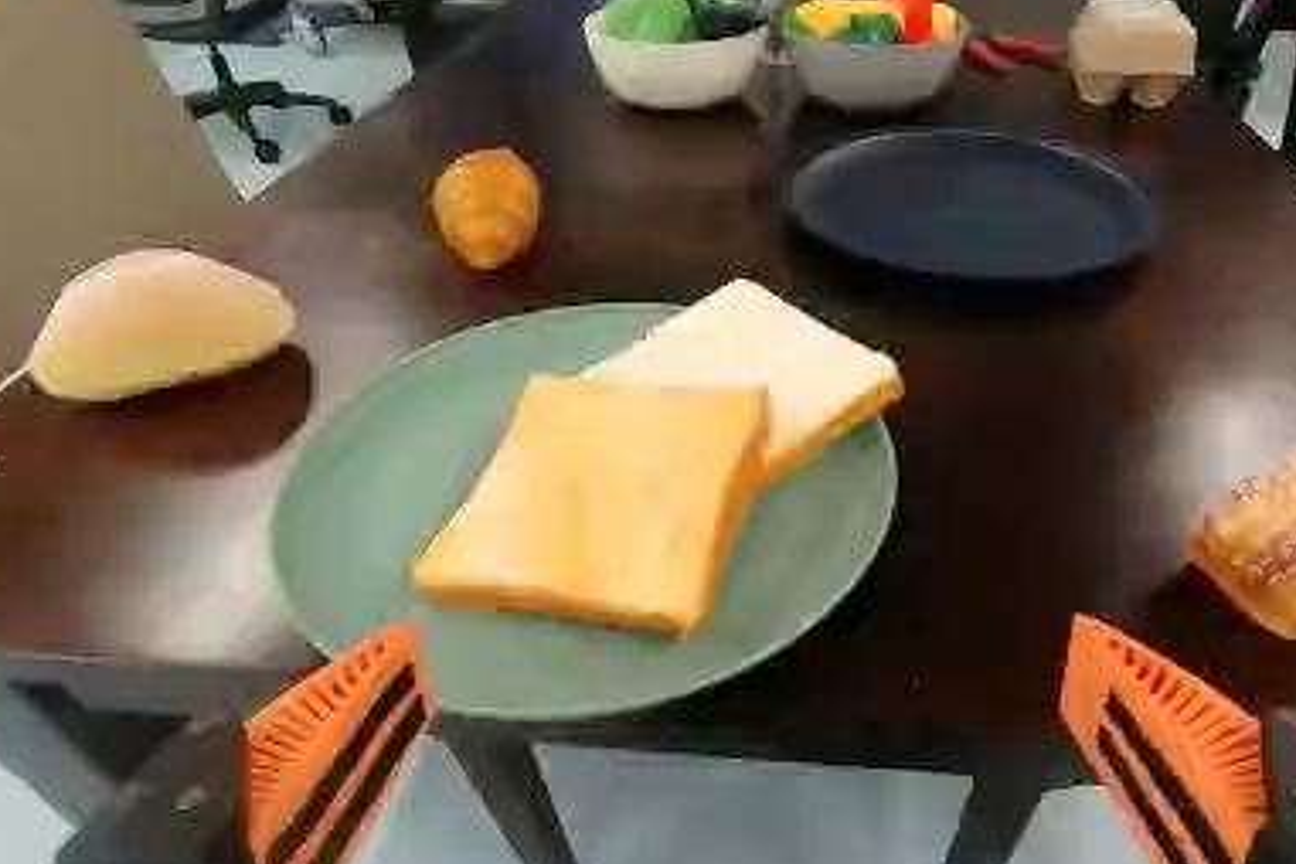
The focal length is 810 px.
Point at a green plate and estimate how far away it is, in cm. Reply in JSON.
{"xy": [335, 522], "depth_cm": 31.2}
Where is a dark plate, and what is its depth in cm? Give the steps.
Pixel: (971, 205)
Edge pixels: (791, 188), (1157, 222)
Apparent size = sqrt((1157 - 791)^2 + (222 - 188)^2) = 368 px
Physical size ≈ 24.1 cm
Distance from the camera = focal length * physical size / apparent size = 810 * 24.1 / 368 = 53.0 cm
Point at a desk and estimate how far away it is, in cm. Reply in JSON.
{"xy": [1056, 433], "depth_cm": 37.6}
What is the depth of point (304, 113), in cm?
288.9
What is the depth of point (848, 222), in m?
0.534
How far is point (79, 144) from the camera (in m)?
0.703
